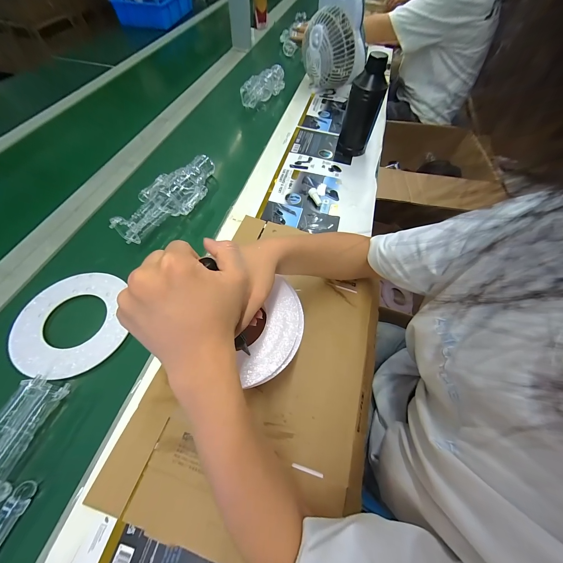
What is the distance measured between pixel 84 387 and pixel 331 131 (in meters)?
0.921

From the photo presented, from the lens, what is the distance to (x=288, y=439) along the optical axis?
1.173 feet

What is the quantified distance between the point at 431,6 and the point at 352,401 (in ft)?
4.420

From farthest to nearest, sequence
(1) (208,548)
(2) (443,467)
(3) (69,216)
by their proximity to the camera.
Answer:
(3) (69,216) > (1) (208,548) > (2) (443,467)

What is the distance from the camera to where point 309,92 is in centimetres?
92.5

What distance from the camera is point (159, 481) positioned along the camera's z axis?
0.319 meters

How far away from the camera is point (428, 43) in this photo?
3.132ft

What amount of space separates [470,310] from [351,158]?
1.968ft

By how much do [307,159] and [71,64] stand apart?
113.6 centimetres

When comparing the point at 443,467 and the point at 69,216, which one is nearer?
the point at 443,467

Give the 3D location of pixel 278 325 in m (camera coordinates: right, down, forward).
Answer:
(-0.004, 0.063, 0.350)

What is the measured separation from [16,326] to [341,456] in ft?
1.905

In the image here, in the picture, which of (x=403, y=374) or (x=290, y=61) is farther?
(x=290, y=61)

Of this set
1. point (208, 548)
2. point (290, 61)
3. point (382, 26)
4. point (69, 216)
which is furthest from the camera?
point (290, 61)

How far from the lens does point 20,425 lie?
1.086 ft

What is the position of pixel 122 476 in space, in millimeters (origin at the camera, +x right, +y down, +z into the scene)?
(-211, 258, 321)

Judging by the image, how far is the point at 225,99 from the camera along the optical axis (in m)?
0.869

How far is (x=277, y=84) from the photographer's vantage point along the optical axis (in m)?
0.886

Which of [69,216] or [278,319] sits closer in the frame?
[278,319]

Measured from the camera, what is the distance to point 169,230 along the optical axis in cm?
60.1

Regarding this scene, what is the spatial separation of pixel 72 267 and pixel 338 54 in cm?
97.9

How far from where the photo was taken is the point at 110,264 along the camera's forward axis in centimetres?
49.7

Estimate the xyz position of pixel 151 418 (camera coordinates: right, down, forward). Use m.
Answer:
(-0.191, 0.201, 0.356)
